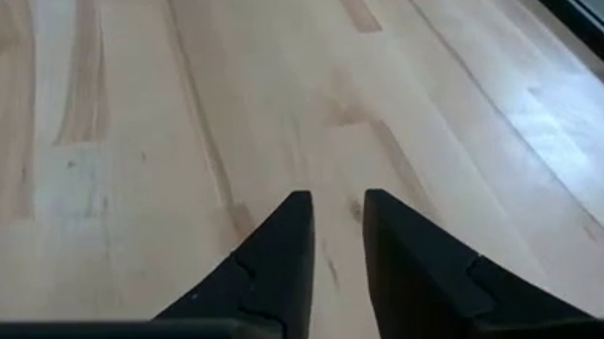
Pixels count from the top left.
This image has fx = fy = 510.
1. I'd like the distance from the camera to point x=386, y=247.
Approximately 3.4 inches
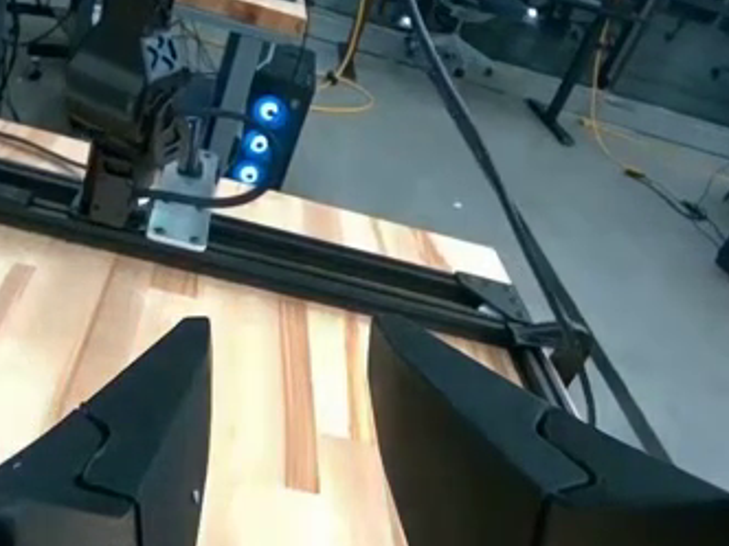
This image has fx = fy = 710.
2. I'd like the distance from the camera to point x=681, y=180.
Approximately 181.7 inches
